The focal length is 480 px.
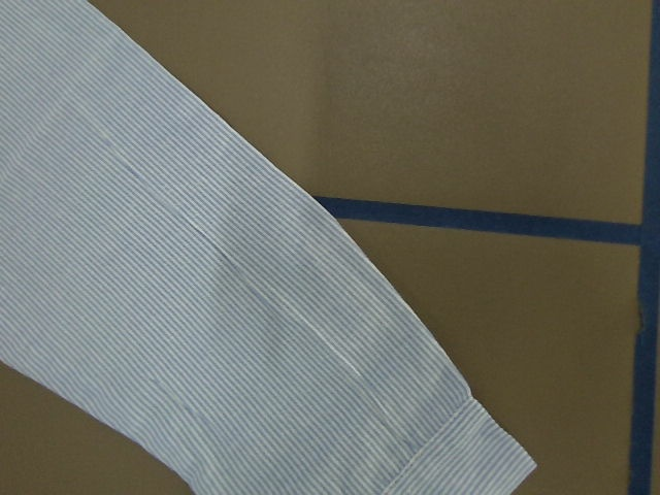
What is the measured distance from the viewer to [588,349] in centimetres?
21.9

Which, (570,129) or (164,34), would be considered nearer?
(570,129)

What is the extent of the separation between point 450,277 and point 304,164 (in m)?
0.090

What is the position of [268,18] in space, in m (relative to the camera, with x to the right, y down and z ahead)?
(-0.032, -0.118, 0.246)

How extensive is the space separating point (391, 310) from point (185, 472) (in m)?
0.124

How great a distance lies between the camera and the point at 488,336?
22.4 centimetres

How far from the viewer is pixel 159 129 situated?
0.245 metres

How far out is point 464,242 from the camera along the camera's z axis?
22.8 cm

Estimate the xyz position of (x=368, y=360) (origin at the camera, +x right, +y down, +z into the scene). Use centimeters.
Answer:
(1.8, 5.4, 22.4)

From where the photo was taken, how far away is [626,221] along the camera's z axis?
22.3 cm

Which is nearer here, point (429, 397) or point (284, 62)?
point (429, 397)

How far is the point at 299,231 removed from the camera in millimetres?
232

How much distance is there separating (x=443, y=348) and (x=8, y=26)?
286mm

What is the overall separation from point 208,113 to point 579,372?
0.217 metres

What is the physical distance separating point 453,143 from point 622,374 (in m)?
0.132

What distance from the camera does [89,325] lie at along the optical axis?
0.237m

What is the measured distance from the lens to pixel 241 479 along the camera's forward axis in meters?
0.222

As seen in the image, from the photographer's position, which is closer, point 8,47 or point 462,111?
point 462,111

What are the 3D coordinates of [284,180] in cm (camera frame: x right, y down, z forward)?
(-2.3, -3.2, 23.5)

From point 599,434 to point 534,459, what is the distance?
0.031m

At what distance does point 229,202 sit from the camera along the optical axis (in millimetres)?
237
